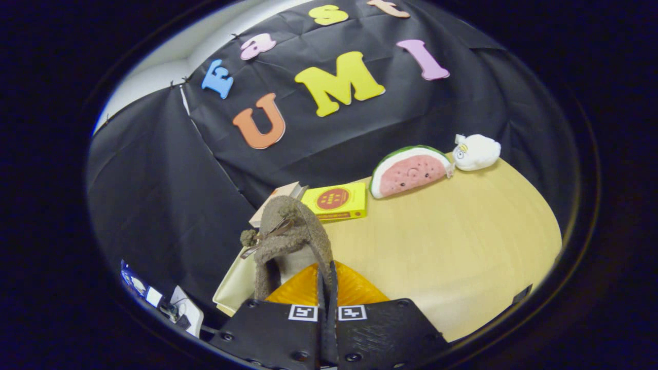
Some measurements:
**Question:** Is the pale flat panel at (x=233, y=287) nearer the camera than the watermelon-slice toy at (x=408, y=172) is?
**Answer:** Yes

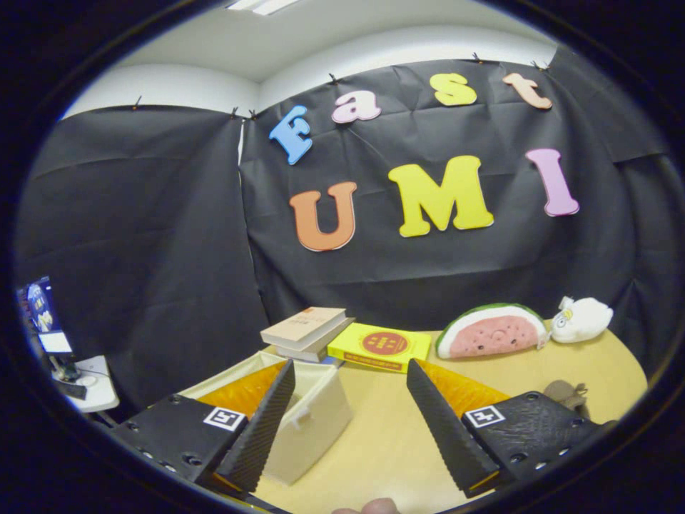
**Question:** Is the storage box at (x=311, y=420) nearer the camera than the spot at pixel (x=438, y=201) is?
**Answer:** Yes

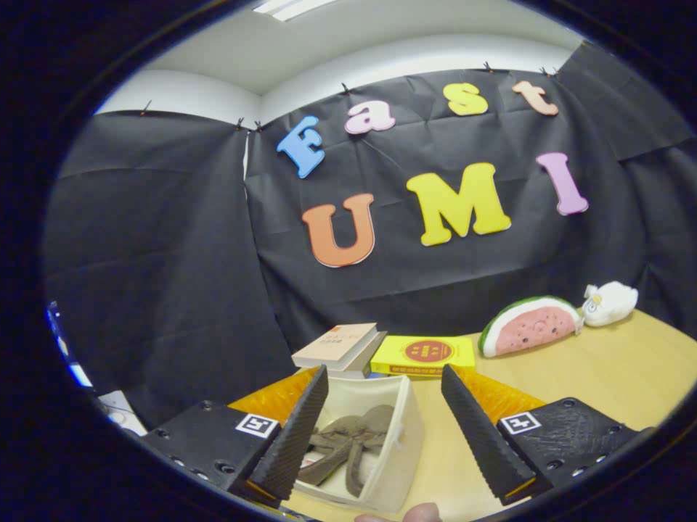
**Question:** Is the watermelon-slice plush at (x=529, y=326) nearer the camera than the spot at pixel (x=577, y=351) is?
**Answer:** No

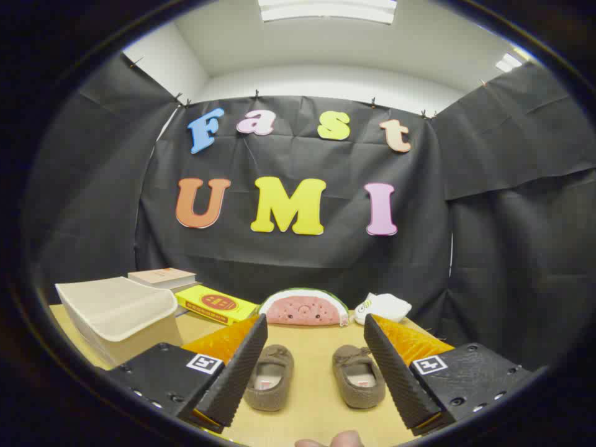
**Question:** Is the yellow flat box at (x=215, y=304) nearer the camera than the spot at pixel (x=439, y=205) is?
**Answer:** Yes

